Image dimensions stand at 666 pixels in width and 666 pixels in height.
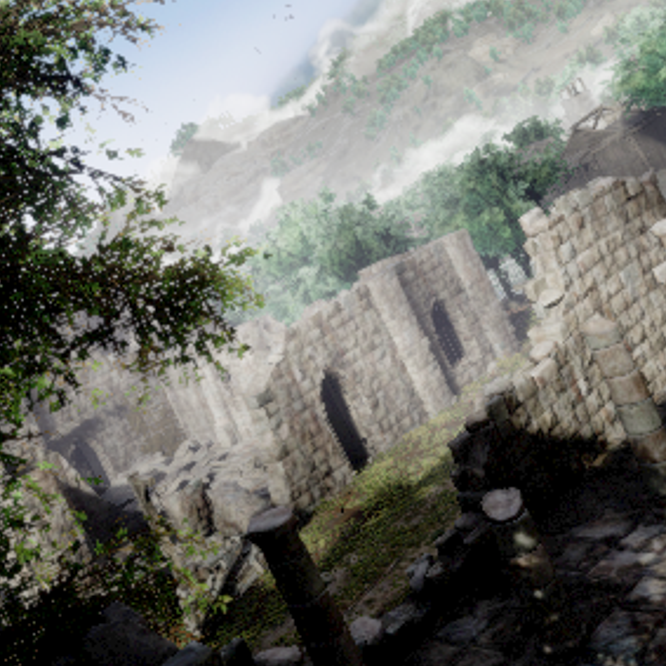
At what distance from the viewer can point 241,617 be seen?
20.8m

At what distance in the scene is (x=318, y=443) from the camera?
88.8 feet

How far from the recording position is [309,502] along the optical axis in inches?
1037

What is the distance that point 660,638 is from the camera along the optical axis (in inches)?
427

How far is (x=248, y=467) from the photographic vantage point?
113 ft

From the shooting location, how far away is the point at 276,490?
85.8 feet

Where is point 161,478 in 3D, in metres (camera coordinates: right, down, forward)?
(-8.58, 7.15, 36.52)

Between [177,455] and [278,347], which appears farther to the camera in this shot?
[177,455]

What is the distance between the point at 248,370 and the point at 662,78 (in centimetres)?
5594

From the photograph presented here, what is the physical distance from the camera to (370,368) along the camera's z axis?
96.0 feet

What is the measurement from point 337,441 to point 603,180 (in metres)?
13.0

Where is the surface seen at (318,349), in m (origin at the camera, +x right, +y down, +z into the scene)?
(-0.68, 0.57, 27.86)

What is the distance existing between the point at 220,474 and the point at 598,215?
23989mm

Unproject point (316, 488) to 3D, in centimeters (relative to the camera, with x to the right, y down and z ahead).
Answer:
(-74, 535, 2664)

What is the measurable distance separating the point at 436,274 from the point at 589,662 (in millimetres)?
22625

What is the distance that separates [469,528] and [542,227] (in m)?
6.84

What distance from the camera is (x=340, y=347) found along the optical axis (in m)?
28.5

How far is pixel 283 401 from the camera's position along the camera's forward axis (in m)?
26.4

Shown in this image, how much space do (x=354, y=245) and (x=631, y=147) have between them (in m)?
46.8

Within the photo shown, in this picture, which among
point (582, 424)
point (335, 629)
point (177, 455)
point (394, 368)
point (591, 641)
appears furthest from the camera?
point (177, 455)

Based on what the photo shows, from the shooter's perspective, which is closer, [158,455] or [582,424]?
[582,424]

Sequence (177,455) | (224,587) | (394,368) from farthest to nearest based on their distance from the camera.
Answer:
(177,455), (394,368), (224,587)
